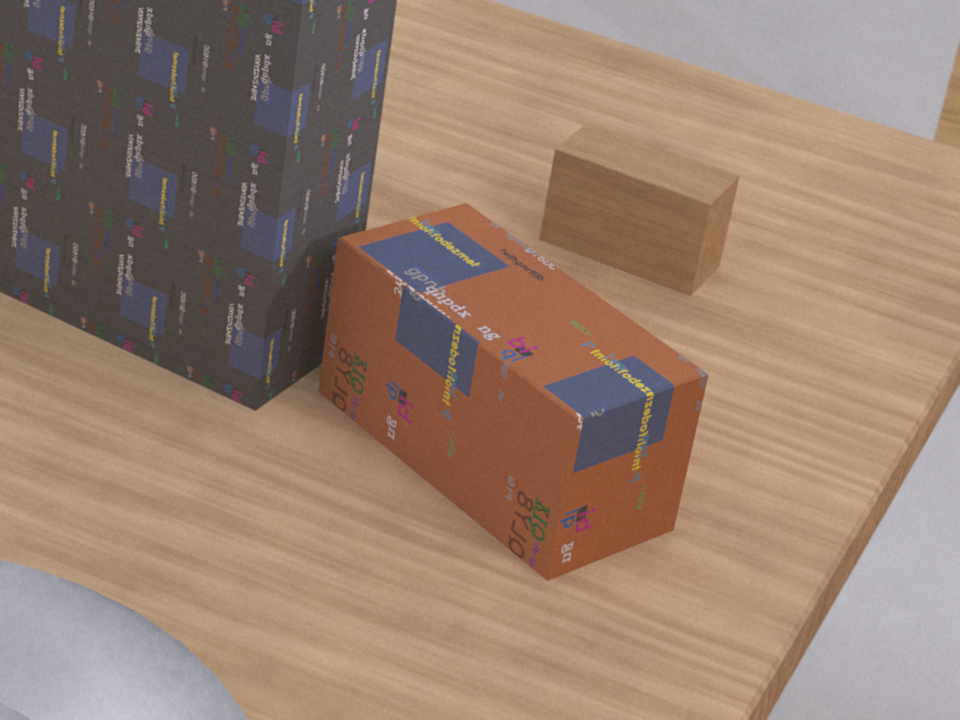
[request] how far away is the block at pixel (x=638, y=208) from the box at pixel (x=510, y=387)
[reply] Roughly 21.1 centimeters.
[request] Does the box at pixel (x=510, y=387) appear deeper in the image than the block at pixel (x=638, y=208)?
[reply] No.
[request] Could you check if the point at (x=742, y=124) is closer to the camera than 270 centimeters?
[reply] Yes.
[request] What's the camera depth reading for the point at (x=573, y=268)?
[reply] Roughly 107.4 centimeters.
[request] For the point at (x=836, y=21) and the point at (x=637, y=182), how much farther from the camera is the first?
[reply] Roughly 202.2 centimeters.
